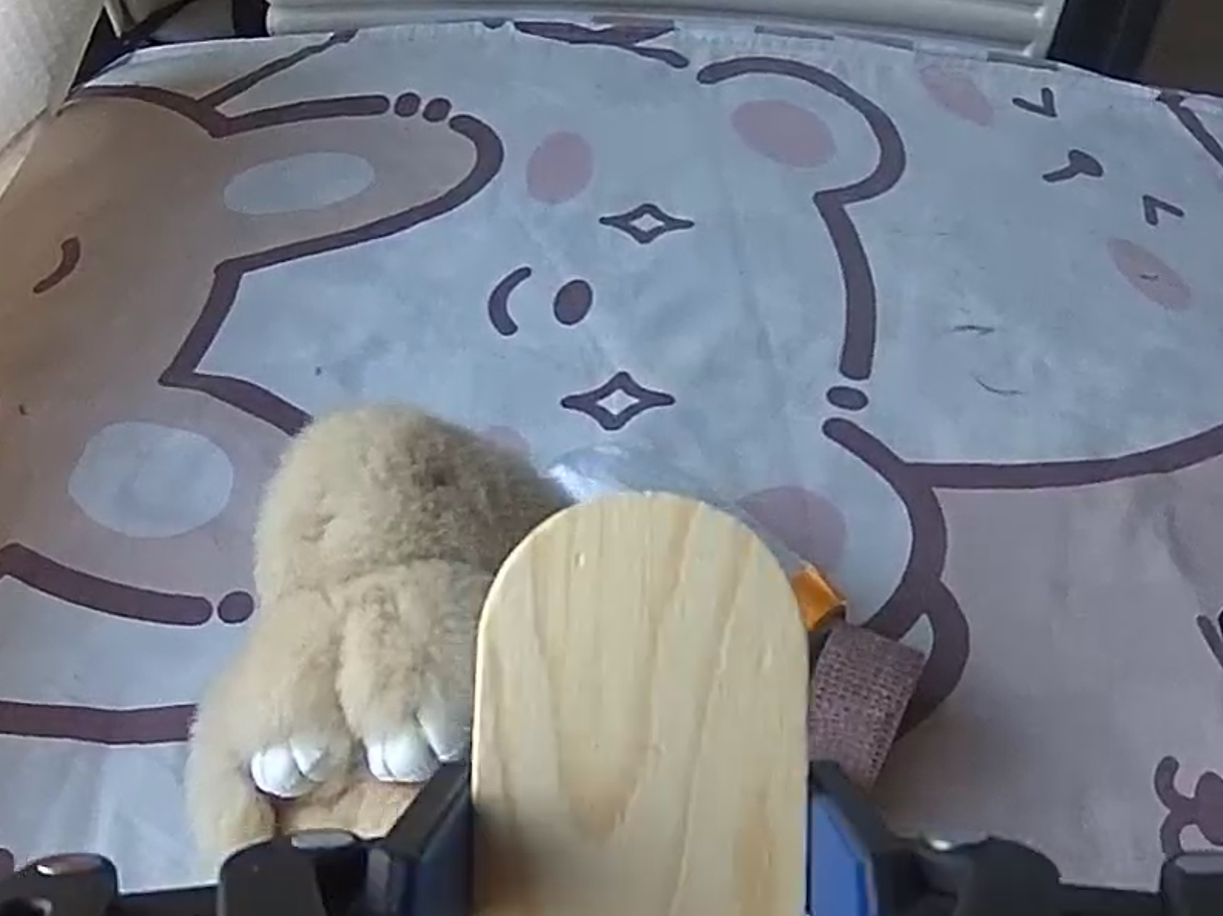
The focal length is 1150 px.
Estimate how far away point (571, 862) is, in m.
0.139
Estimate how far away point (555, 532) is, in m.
0.146
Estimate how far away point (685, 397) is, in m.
0.404
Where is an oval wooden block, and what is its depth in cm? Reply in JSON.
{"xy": [639, 702], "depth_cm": 14.2}
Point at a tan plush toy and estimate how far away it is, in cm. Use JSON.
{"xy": [390, 520], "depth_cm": 27.7}
